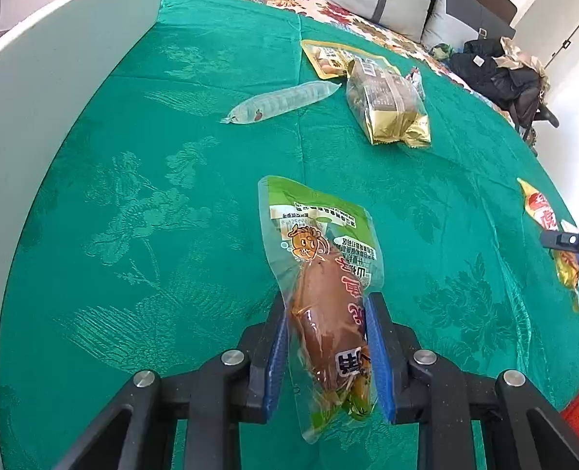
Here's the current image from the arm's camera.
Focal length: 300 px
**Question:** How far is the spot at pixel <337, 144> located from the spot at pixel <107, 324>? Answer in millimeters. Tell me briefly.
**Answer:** Going straight from the spot at pixel <337, 144> to the spot at pixel <107, 324> covers 231 millimeters.

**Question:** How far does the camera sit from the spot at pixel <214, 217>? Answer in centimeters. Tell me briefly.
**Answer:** The distance from the camera to the spot at pixel <214, 217> is 18.0 centimeters.

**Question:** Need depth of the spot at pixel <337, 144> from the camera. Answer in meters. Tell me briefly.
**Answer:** The camera is separated from the spot at pixel <337, 144> by 0.262 meters.

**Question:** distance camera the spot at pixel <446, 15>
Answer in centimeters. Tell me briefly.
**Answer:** The depth of the spot at pixel <446, 15> is 101.3 centimeters.

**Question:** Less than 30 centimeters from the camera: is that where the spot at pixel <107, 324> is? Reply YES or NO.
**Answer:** YES

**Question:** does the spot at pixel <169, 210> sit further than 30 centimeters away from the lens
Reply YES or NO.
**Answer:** NO

